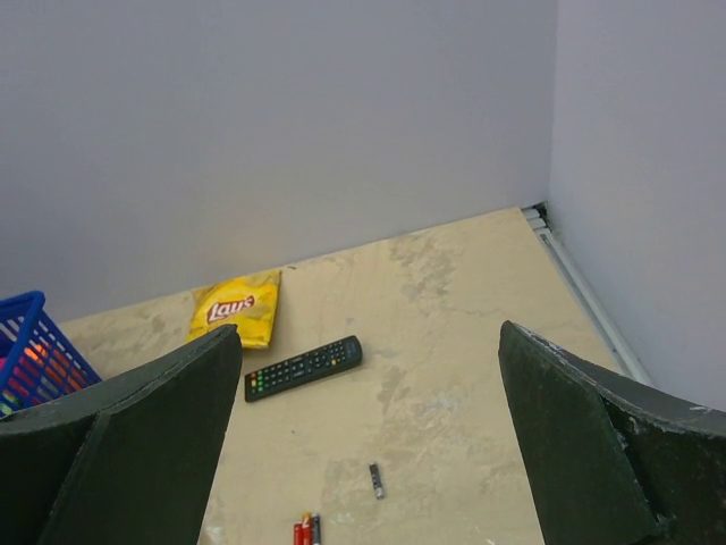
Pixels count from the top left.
Does the spot at pixel (616,470) or the spot at pixel (541,159) sit farther from the camera?
Answer:
the spot at pixel (541,159)
Does the spot at pixel (279,457) or the spot at pixel (517,91) sit farther from the camera?
Answer:
the spot at pixel (517,91)
Does the spot at pixel (658,39) or the spot at pixel (327,93) sit farther from the camera?
Answer:
the spot at pixel (327,93)
